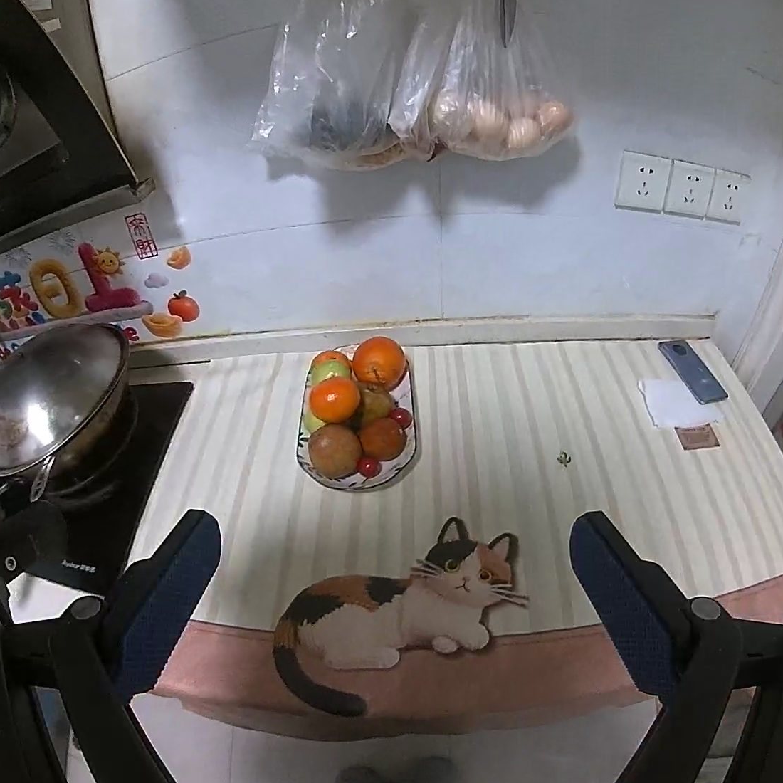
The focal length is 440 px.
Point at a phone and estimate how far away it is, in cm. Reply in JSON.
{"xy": [691, 370], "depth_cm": 63.7}
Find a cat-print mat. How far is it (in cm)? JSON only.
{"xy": [403, 605], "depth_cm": 43.4}
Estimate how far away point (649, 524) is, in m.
0.467
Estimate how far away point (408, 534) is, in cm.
49.7
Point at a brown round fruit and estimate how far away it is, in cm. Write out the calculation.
Position in the image: (334, 449)
Edges: (321, 426), (346, 476)
Apparent size = √((346 − 321)² + (476 − 426)²) = 56 px
Actual size ≈ 6.7 cm
Distance = focal length × actual size ÷ apparent size = 440 × 6.7 ÷ 56 = 52.6 cm
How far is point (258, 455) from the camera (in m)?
0.598
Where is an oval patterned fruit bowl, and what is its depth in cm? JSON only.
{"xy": [408, 455], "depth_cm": 54.9}
